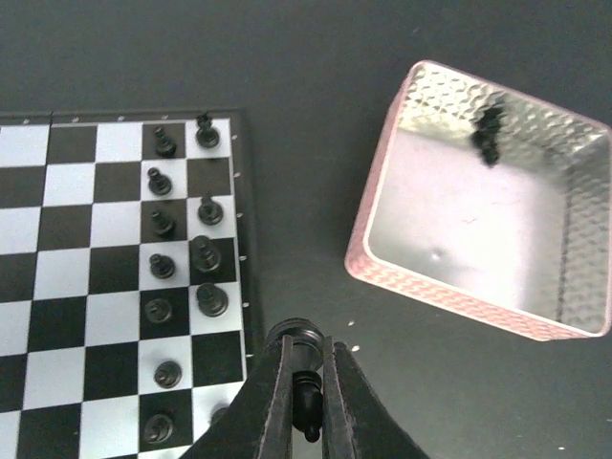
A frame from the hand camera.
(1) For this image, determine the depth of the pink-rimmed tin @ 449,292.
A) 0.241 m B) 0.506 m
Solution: A) 0.241 m
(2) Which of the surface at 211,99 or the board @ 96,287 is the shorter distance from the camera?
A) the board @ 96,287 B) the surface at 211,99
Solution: A) the board @ 96,287
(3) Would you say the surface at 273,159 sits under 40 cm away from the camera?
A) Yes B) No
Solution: A) Yes
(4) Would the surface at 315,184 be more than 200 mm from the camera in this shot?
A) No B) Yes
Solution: B) Yes
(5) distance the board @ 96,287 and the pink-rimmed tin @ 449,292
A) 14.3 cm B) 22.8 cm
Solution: B) 22.8 cm
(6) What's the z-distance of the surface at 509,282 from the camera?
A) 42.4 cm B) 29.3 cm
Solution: B) 29.3 cm
